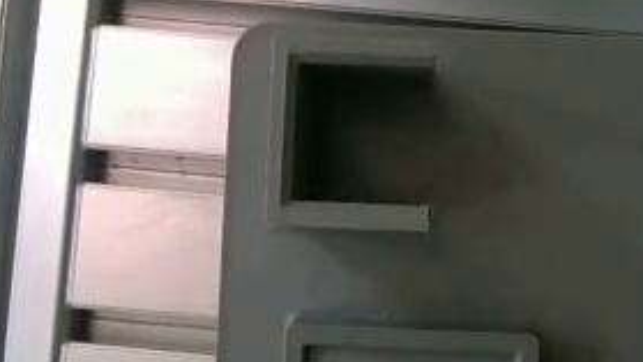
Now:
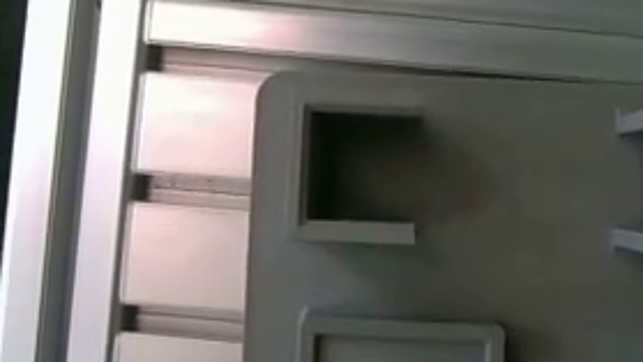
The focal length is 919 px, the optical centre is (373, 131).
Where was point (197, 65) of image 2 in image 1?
[161, 19]
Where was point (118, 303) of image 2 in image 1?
[65, 306]
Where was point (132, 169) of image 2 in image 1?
[83, 143]
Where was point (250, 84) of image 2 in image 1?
[225, 39]
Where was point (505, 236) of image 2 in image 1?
[537, 224]
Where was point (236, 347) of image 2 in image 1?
[206, 359]
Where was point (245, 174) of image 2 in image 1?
[219, 148]
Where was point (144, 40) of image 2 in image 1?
out of view
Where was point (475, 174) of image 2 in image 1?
[501, 148]
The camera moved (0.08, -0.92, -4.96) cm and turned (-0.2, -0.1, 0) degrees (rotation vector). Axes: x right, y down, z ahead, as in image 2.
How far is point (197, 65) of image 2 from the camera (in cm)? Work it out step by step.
Same point in image 1: (161, 19)
Lens distortion: small
Without the rotation = (161, 19) rotated by (0.2, 0.1, 0) degrees = (163, 16)
Disparity in y = 16 - 65 = -49 px
Pixels from centre = 16 - 131 = -115 px
Depth = (focal length · move down - pixels from centre · move ahead) / disparity = (919 · (-0.92) - (-115) · (-4.96)) / (-49) = (-845.48 - 570.4) / (-49) = -1415.88 / (-49) = 28.9 cm
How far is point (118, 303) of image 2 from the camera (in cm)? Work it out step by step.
Same point in image 1: (65, 306)
Lens distortion: small
Without the rotation = (65, 306) rotated by (0.2, 0.1, 0) degrees = (67, 303)
Disparity in x = 67 - 118 = -51 px
Pixels from centre = 67 - 373 = -306 px
Depth = (focal length · move right - pixels from centre · move ahead) / disparity = (919 · 0.08 - (-306) · (-4.96)) / (-51) = (73.52 - 1517.76) / (-51) = -1444.24 / (-51) = 28.3 cm
